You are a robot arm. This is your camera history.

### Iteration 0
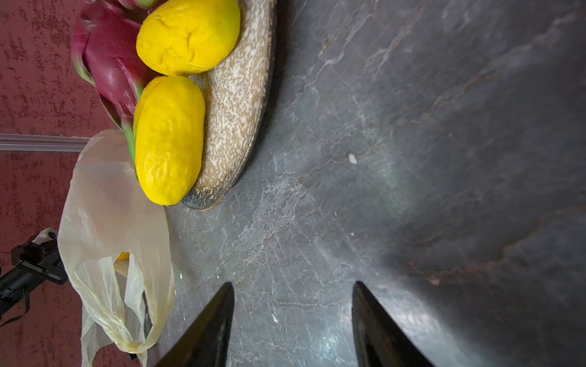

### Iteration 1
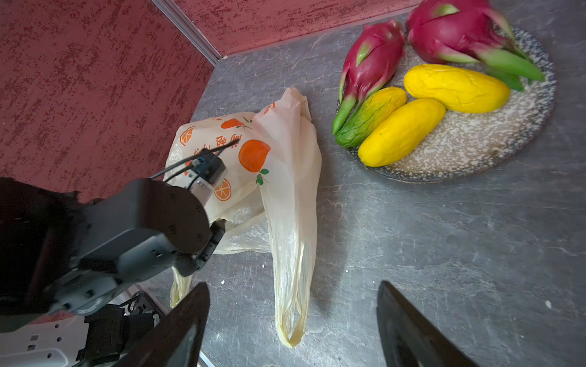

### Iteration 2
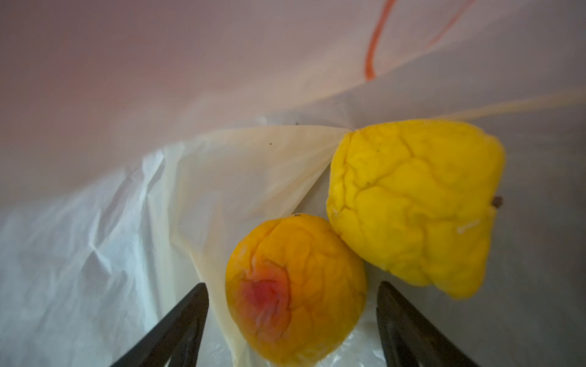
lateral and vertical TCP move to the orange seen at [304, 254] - right: 0.5 cm, up: 2.8 cm
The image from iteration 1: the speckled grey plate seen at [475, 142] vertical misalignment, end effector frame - up: 0.6 cm
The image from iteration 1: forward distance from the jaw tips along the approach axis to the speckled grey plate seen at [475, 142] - 20.6 cm
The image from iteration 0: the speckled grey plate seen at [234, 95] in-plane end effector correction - left: 4.7 cm, up: 7.0 cm
